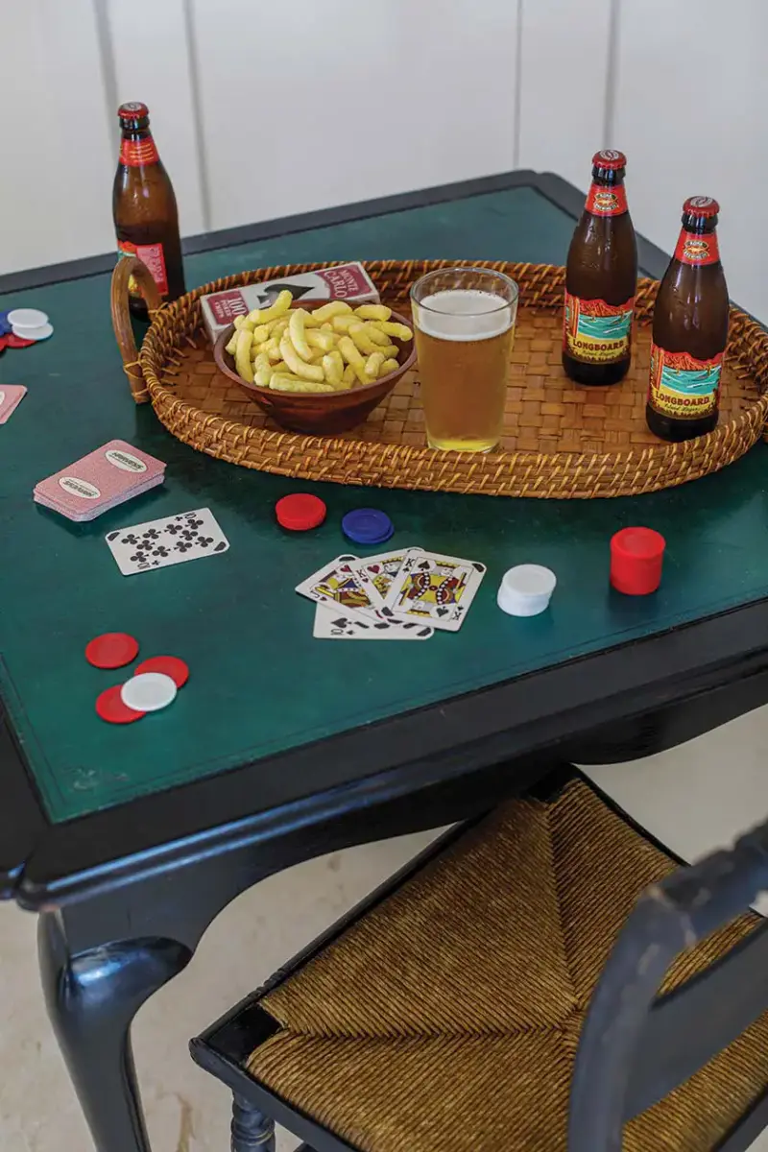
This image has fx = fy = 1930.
The glass of beer is how far from the camera (m)?
Answer:
around 1.54 m
Find the depth of the wooden bowl. (in m)
Answer:
around 1.57 m
0.6 m: is the amber beer bottle seen at <690, 329> farther than that from the camera? (Y/N)
Answer:
Y
I'm trying to figure out if the spot at pixel <174, 950> or the spot at pixel <228, 254> is closer to the camera. Which?
Answer:
the spot at pixel <174, 950>
Estimate how far the wooden bowl seen at <317, 402> lies from the amber beer bottle seen at <690, 329> in the physical scene. (in m)
Answer:
around 0.31 m
Does the gap between the lens and the playing card box exceed 0.7 m? (Y/N)
Answer:
Y
